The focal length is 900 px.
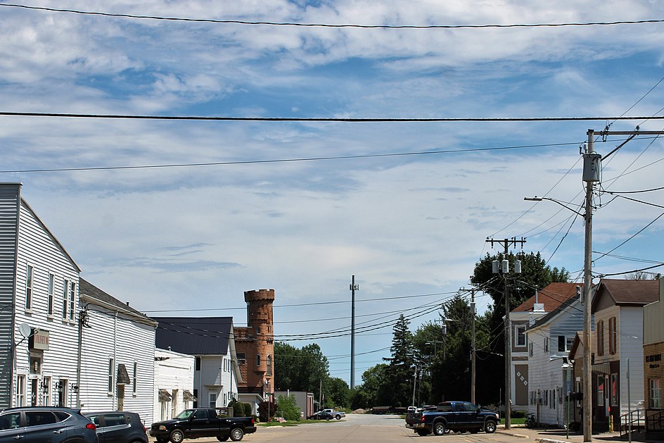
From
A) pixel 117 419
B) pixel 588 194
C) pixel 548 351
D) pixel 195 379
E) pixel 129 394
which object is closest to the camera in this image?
pixel 117 419

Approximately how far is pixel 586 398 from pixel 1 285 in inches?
842

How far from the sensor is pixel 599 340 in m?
47.1

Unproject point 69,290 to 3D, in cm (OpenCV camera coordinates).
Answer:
(-1096, 290, 3845)

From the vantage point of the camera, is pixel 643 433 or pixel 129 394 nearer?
pixel 643 433

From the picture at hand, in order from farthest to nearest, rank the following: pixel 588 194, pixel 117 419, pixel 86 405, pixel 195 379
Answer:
pixel 195 379 → pixel 86 405 → pixel 588 194 → pixel 117 419

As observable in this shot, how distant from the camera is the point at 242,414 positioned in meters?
72.0

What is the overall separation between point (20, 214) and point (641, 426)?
27.5 m

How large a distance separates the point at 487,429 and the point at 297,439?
397 inches

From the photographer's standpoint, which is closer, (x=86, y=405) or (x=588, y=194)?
(x=588, y=194)

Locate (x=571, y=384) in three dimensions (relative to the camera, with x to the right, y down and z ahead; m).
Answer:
(13.96, 9.47, 51.91)

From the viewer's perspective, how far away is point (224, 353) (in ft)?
251

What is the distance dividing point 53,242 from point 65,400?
6680 mm

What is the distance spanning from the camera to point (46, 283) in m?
35.6

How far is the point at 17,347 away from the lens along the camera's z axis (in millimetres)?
32149

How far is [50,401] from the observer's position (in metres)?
35.9

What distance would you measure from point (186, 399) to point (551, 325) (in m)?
26.1

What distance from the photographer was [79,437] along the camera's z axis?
22270 millimetres

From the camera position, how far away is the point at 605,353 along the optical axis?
1803 inches

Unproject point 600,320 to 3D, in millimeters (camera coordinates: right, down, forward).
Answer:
(14195, 5243, 47126)

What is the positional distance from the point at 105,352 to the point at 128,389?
4889 millimetres

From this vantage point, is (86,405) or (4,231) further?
(86,405)

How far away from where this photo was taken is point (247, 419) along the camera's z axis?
1775 inches
